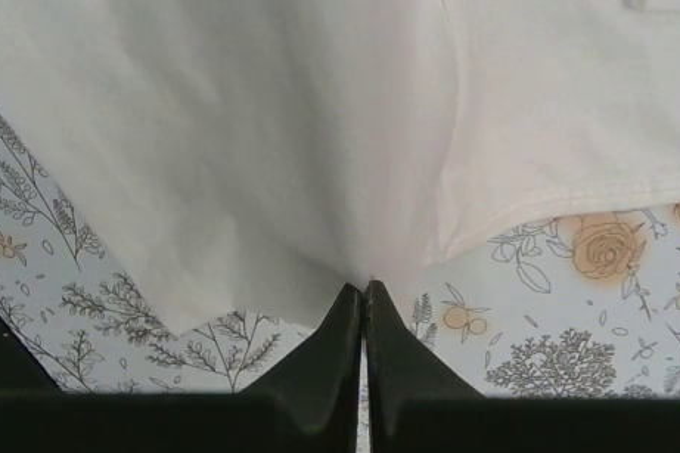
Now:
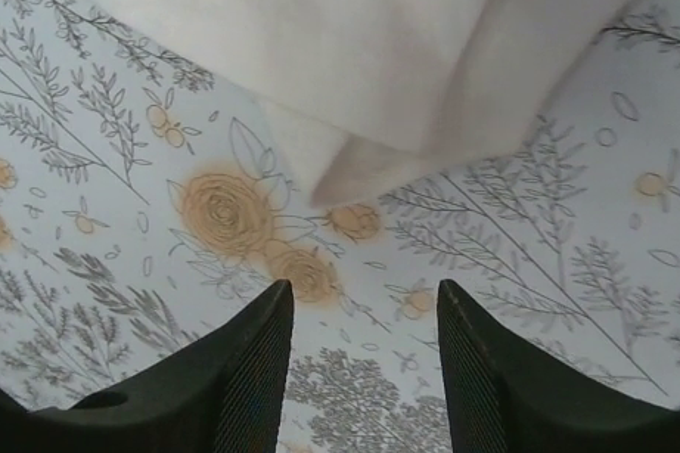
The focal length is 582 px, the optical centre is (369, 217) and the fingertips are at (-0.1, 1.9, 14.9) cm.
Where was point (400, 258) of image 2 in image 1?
out of view
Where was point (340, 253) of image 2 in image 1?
[661, 234]
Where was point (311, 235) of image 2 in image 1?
[646, 210]
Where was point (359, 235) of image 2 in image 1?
out of view
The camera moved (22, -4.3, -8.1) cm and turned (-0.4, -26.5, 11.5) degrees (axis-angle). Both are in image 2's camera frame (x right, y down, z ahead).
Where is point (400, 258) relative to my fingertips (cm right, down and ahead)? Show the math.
Match in image 1: out of view, so can't triangulate
Estimated depth ≈ 23.1 cm
Right of the camera = (x − centre x) × depth / focal length = (400 − 369) × 23.1 / 582 = 1.2 cm
Down from the camera = (y − centre y) × depth / focal length = (258 − 217) × 23.1 / 582 = 1.6 cm
From the fingertips = (right, down, depth) − fingertips = (1.2, 1.6, 23.1) − (-0.1, 1.9, 14.9) = (1.3, -0.3, 8.2) cm
Between the fingers? no
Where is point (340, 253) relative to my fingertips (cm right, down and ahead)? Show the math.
Match in image 1: (661, 234)
Lens distortion: small
Corrected for the turn = (661, 234) rotated by (0.4, 26.5, -11.5) degrees = (1138, 114)
Disparity in x = 1138 − 340 = 798 px
Pixels from centre = 1138 − 369 = 769 px
Depth = (focal length × move right − pixels from centre × move ahead) / disparity = (582 × 22 − 769 × (-8.1)) / 798 = (12804 − (-6228.9)) / 798 = 19032.9 / 798 = 23.9 cm
Right of the camera = (x − centre x) × depth / focal length = (340 − 369) × 23.9 / 582 = -1.2 cm
Down from the camera = (y − centre y) × depth / focal length = (253 − 217) × 23.9 / 582 = 1.5 cm
From the fingertips = (right, down, depth) − fingertips = (-1.2, 1.5, 23.9) − (-0.1, 1.9, 14.9) = (-1.1, -0.4, 9.0) cm
Between the fingers? no
